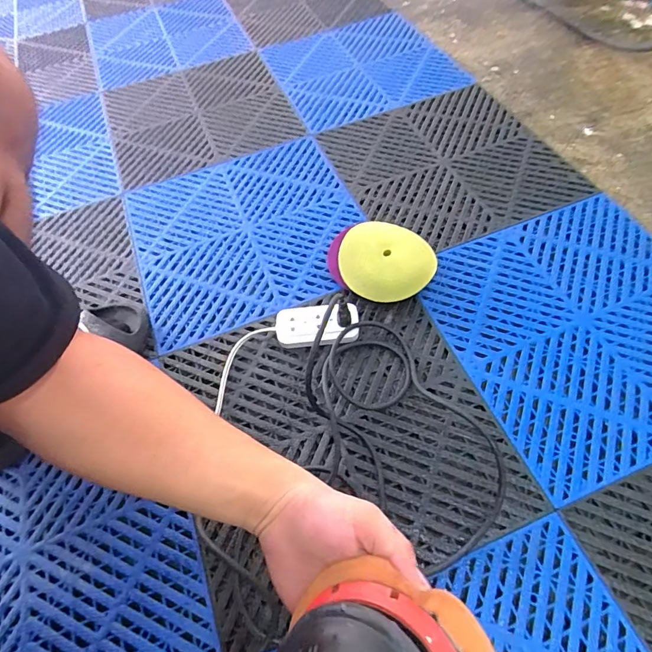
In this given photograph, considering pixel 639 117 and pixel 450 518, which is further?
pixel 639 117

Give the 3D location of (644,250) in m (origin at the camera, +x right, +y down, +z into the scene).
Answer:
(0.506, -0.120, 0.698)

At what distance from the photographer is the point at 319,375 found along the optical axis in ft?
2.058

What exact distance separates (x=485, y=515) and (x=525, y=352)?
9.22 inches

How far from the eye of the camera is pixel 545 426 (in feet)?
1.854

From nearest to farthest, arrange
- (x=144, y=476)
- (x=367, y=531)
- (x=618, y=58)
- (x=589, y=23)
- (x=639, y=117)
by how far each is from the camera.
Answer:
(x=367, y=531) < (x=144, y=476) < (x=639, y=117) < (x=618, y=58) < (x=589, y=23)

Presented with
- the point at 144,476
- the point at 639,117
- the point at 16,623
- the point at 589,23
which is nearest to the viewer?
the point at 144,476

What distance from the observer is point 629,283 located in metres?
0.671

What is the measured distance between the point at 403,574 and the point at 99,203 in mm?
876

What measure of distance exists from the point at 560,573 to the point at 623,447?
17.7 centimetres

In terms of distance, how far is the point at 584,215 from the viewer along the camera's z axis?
29.45 inches

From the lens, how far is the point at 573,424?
56.5cm

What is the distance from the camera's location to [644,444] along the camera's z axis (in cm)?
54.6

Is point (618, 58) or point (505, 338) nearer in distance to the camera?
point (505, 338)

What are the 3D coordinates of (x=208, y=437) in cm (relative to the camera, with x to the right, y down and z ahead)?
(-9.0, 8.5, 33.6)

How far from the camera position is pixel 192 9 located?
4.302 ft

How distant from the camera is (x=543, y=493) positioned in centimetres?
52.1

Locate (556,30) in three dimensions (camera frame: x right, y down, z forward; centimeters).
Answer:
(57.8, -74.3, 110.3)

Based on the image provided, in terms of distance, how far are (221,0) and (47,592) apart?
1.539m

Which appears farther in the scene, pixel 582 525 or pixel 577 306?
pixel 577 306

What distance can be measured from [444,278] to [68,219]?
0.716 meters

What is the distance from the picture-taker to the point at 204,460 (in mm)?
329

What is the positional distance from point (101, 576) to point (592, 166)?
1028mm
